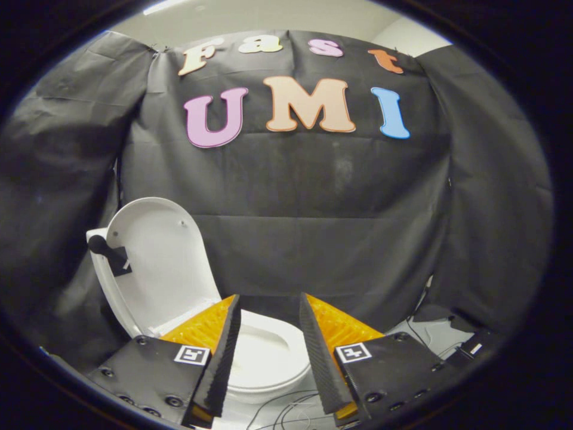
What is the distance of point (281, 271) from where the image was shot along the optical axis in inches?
28.62

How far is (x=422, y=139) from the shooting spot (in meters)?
0.617

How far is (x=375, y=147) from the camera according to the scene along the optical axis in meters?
0.643

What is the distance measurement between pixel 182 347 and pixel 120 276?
1.470ft

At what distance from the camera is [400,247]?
0.691 meters

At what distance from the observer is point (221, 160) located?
0.705m

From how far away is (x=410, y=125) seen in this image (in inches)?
23.91

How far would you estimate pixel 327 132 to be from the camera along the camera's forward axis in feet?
2.115

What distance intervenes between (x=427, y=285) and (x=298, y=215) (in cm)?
72.8

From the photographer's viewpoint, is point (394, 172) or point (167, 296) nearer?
point (167, 296)

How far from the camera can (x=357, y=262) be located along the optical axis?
71.0 centimetres

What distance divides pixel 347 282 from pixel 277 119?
767mm

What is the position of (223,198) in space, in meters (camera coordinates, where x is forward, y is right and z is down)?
(0.719, -0.240, -0.074)

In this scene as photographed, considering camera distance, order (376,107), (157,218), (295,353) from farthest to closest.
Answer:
(376,107) > (157,218) > (295,353)

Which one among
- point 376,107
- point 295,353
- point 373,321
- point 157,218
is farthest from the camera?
point 373,321

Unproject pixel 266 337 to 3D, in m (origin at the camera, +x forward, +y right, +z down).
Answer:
(0.423, -0.047, 0.372)

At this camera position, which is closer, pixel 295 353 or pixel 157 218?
pixel 295 353

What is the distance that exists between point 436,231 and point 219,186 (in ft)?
3.075

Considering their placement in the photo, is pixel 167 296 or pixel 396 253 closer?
pixel 167 296

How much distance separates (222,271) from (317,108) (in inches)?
32.17

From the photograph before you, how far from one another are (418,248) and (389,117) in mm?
614

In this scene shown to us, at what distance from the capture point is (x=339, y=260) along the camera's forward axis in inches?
28.10

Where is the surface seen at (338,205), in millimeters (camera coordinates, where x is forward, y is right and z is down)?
(695, 191, -42)
